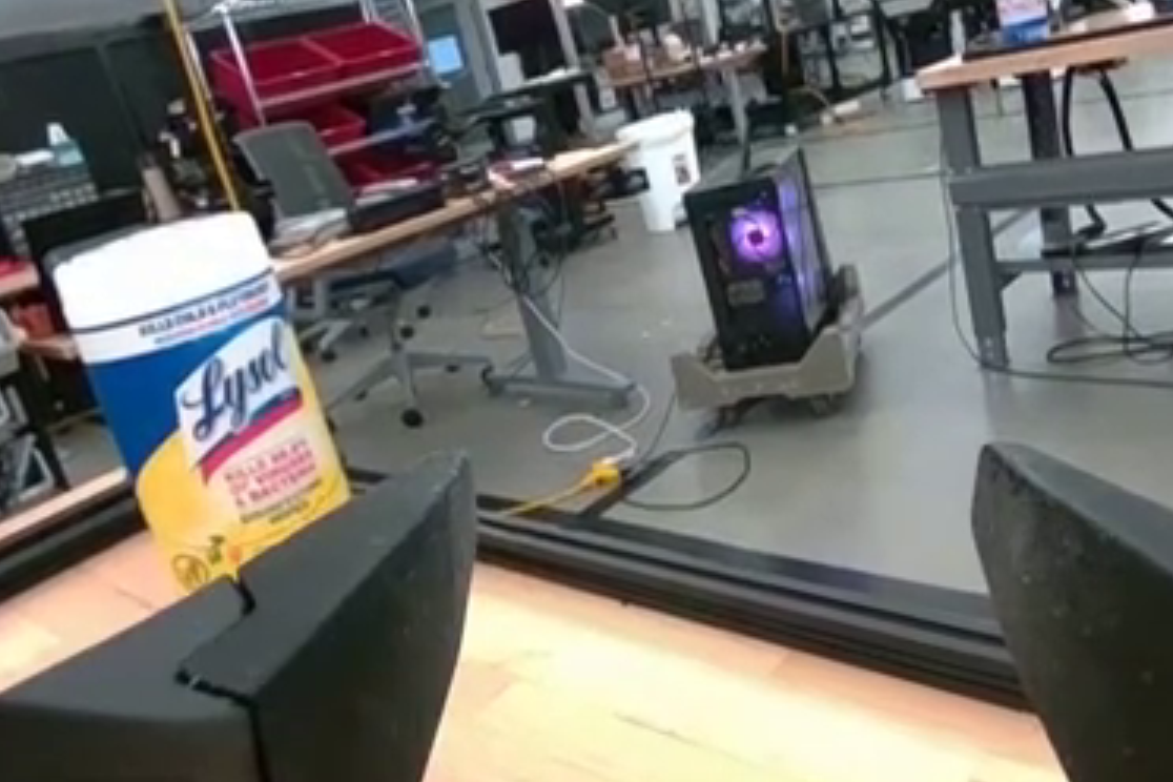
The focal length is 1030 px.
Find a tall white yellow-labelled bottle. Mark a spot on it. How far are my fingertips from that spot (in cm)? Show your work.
Where the fingertips would meet: pixel (724, 488), depth ≈ 10.9 cm
Tall white yellow-labelled bottle: pixel (209, 420), depth ≈ 51.5 cm
Forward = object depth - fingertip depth = 51.5 - 10.9 = 40.6 cm
Right of the fingertips ≈ -21.9 cm
Down from the fingertips ≈ 3.6 cm
Straight-line distance = √(forward² + right² + down²) = √(40.6² + (-21.9)² + 3.6²) = 46.3 cm
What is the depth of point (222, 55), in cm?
447.0
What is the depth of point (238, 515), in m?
0.527
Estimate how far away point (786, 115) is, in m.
4.859
